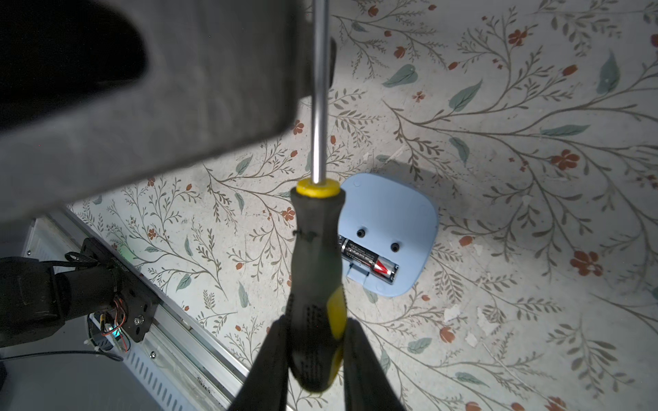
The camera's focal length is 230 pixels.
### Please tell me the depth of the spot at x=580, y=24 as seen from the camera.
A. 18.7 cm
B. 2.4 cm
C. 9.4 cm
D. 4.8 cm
A

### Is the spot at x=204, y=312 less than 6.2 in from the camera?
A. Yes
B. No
B

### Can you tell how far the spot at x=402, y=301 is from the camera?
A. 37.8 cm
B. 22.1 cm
B

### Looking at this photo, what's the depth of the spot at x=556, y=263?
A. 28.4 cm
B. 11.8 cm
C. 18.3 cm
C

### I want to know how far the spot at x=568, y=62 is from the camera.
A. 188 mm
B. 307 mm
A

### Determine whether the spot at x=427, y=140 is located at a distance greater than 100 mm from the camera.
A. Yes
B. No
A

